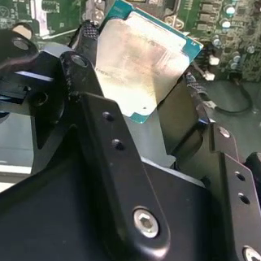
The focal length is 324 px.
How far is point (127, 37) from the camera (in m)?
0.137
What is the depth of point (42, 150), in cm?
10.0
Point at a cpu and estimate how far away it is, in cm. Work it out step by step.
Pixel: (136, 76)
Endpoints: (98, 42), (174, 85)
Apparent size = √((174 − 98)² + (85 − 42)²) = 87 px
Actual size ≈ 4.0 cm
Distance = focal length × actual size ÷ apparent size = 324 × 4.0 ÷ 87 = 14.9 cm
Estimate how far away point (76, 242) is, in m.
0.060
